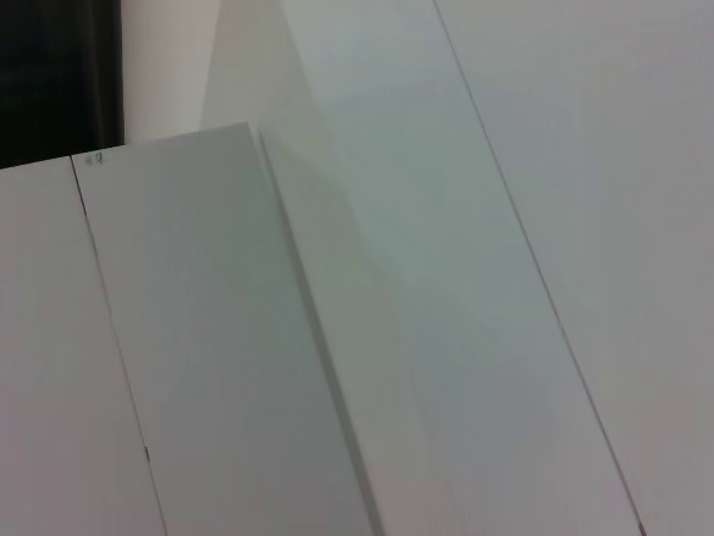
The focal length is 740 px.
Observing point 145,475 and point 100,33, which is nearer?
point 145,475

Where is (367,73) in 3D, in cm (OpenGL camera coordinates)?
(1.4, 25.3, -96.5)

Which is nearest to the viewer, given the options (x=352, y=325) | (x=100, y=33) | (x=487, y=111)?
(x=487, y=111)

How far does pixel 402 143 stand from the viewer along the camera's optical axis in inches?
35.85

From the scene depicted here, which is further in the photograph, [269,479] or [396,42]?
[269,479]

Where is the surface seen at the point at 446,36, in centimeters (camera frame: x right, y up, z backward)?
(9.3, 24.2, -77.2)

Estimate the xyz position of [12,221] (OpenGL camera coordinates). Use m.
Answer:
(-0.620, 0.084, -1.361)

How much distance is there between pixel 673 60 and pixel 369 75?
511 millimetres

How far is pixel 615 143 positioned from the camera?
57.0cm

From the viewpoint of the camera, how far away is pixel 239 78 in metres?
1.548

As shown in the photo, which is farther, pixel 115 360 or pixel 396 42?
pixel 115 360

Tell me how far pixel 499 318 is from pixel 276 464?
0.670m

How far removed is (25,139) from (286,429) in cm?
379.7

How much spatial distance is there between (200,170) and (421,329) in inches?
27.27

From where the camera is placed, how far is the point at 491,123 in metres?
0.724

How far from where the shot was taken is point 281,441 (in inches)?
51.69

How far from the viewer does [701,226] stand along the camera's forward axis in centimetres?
50.8

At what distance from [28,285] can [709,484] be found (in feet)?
3.799

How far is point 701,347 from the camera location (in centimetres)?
52.8

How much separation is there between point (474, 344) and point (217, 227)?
73.2cm

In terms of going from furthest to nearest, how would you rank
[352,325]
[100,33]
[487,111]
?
[100,33] > [352,325] > [487,111]

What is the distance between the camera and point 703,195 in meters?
0.502

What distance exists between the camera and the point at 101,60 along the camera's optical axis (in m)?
3.438
